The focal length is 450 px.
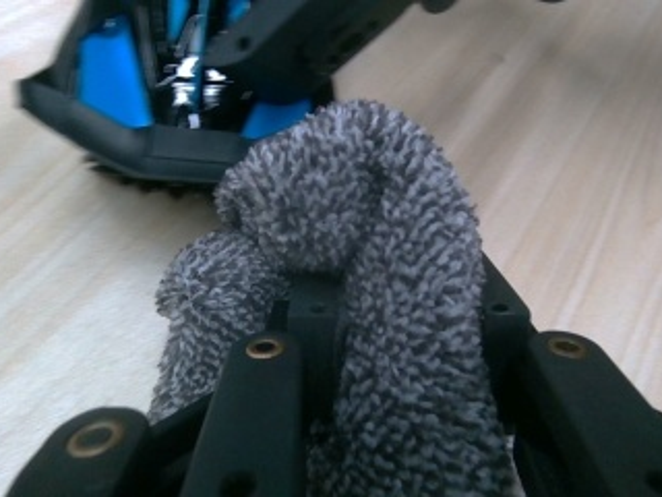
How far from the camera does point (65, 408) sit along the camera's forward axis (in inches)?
3.93

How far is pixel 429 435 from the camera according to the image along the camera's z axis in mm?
63

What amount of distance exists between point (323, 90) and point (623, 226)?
0.120 metres

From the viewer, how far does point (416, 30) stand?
168 millimetres

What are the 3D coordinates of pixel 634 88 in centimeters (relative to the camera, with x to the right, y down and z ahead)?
(12.8, -6.8, 18.4)

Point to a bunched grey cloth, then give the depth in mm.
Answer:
[363,270], 75 mm

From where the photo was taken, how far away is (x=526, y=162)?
15.5cm

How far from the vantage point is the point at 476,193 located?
14.6 centimetres

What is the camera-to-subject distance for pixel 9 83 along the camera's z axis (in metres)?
0.125

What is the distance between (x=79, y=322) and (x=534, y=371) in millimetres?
99

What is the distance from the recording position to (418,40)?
166mm

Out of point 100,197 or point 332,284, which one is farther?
point 100,197

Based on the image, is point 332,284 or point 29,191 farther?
point 29,191

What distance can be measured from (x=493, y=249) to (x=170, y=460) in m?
0.110

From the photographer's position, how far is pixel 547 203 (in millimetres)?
151

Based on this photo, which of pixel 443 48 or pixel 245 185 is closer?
pixel 245 185

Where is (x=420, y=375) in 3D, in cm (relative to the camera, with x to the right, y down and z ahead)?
(1.3, 1.8, 6.5)

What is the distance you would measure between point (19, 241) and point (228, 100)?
6.2 cm
